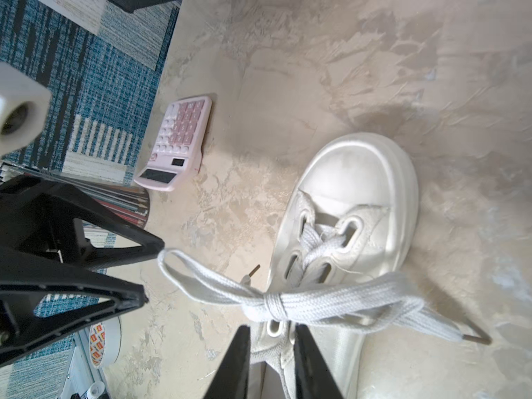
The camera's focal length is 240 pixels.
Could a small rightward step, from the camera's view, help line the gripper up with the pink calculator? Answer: No.
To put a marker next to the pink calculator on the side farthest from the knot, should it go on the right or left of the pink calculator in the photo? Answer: Left.
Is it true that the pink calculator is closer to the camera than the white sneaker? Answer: No.
